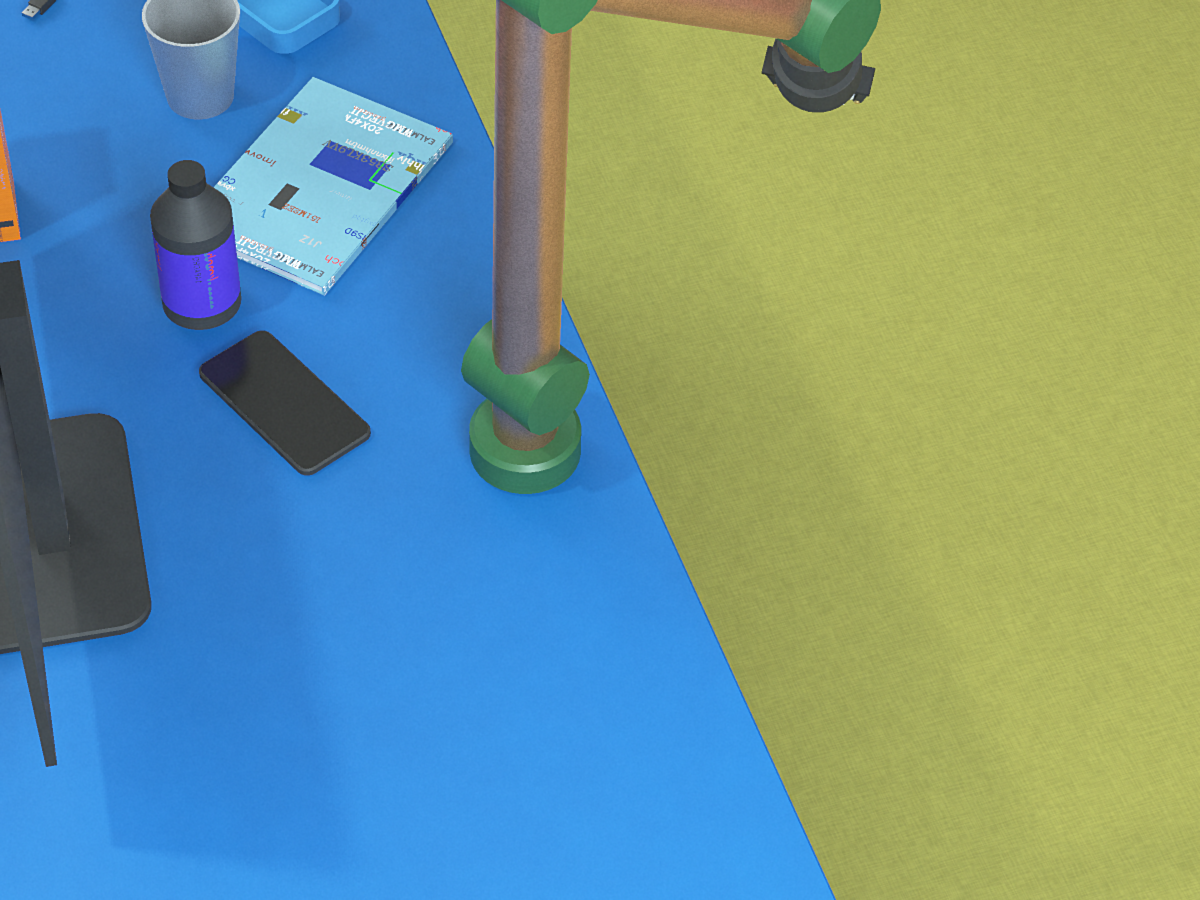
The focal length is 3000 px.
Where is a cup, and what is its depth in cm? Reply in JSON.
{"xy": [194, 53], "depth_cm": 257.1}
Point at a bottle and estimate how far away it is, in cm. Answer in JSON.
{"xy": [195, 250], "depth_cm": 241.5}
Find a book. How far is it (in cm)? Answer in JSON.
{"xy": [325, 182], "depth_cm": 258.5}
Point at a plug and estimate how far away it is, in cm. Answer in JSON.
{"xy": [37, 8], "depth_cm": 272.4}
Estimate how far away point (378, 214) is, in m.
2.562
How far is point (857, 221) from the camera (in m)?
3.816
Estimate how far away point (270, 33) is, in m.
2.689
